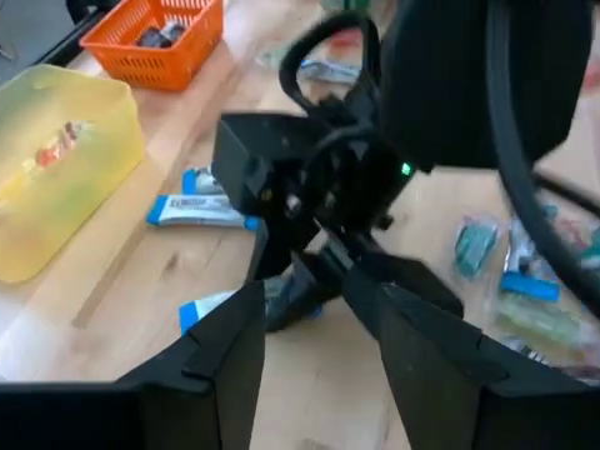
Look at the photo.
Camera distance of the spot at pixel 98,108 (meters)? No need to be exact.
0.37m.

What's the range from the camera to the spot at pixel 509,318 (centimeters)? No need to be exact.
26cm.

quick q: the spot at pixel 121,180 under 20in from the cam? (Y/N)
Y.

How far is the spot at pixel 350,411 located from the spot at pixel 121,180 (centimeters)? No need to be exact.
27cm.

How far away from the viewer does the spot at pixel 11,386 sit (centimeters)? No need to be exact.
3cm.

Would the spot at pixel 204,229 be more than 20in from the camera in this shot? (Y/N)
N.

